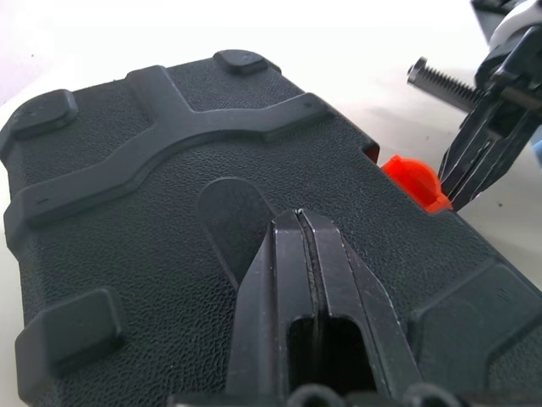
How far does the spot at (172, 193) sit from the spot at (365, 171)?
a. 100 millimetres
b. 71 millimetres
b. 71 millimetres
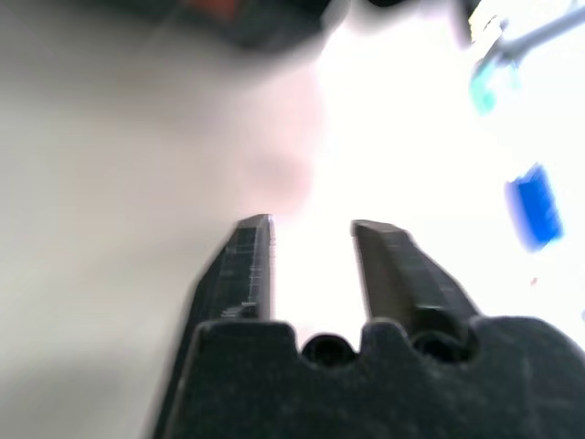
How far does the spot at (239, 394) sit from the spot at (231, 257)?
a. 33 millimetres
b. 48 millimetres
a. 33 millimetres
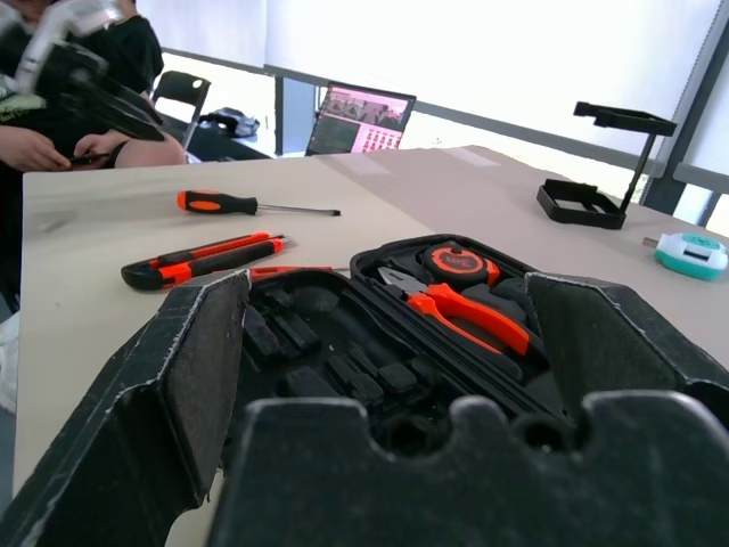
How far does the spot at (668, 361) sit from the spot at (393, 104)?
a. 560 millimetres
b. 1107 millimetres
b. 1107 millimetres
